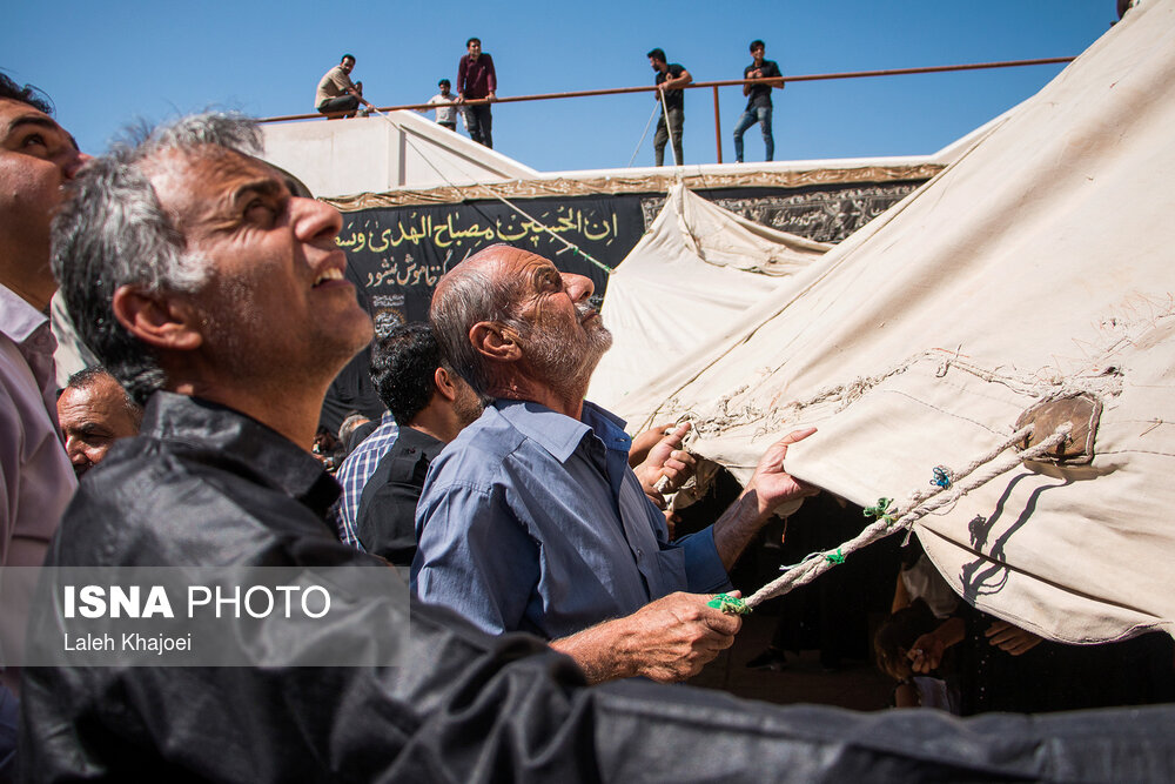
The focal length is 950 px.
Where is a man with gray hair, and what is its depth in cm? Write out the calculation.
Location: (568, 489)
Opposite edges: (455, 270), (663, 679)
Apparent size = sqrt((663 - 455)^2 + (679 - 270)^2) = 459 px
True size: about 95.8 cm
Distance = focal length * true size / apparent size = 950 * 95.8 / 459 = 198.3 cm
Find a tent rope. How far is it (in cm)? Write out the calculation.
Location: (912, 509)
Opposite edges: (747, 603), (1067, 422)
Apparent size = sqrt((1067 - 747)^2 + (603 - 422)^2) = 368 px
True size: about 71.7 cm
Distance = focal length * true size / apparent size = 950 * 71.7 / 368 = 185.1 cm
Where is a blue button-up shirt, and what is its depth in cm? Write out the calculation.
Location: (549, 527)
Opposite edges: (422, 496), (723, 567)
Apparent size = sqrt((723 - 422)^2 + (567 - 496)^2) = 309 px
True size: about 62.2 cm
Distance = focal length * true size / apparent size = 950 * 62.2 / 309 = 191.2 cm
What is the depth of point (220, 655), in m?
1.014
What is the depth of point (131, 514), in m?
1.075
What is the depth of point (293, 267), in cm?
136.0
